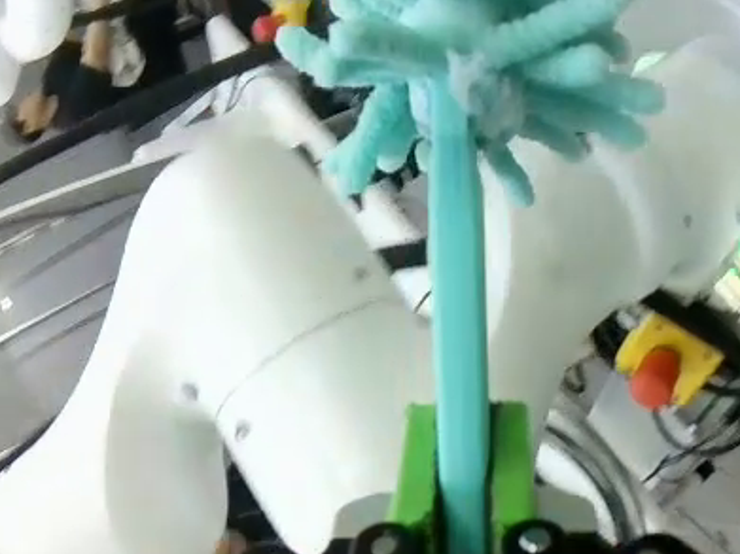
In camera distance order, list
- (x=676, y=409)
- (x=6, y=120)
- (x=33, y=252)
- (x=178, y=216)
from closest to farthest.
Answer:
(x=178, y=216), (x=676, y=409), (x=6, y=120), (x=33, y=252)

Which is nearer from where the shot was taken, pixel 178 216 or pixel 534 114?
pixel 534 114

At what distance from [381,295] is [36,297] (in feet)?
11.320

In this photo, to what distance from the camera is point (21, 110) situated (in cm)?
265.8

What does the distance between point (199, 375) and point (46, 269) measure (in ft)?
11.560

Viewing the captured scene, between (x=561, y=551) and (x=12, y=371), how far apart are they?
3.446 m

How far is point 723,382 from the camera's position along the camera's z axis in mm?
549

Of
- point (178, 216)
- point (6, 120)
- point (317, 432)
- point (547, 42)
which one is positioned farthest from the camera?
point (6, 120)

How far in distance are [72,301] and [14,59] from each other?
252.4 cm

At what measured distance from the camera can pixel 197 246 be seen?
30.8cm

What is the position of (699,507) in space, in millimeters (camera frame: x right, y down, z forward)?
(953, 683, 1757)

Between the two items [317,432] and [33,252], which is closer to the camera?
[317,432]

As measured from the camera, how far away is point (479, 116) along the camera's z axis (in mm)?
111

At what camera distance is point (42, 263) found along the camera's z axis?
3.430m

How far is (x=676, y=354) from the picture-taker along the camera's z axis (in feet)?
1.684

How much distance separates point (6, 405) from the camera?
9.465ft

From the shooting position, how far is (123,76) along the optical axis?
269.2 cm

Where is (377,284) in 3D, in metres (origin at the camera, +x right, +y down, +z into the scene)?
(0.003, 0.004, 0.318)

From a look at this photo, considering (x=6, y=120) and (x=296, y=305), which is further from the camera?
(x=6, y=120)

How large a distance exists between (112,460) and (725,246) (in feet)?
1.183

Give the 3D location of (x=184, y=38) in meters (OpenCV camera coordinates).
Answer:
(-0.851, -1.065, 2.878)

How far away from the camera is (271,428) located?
0.288 meters
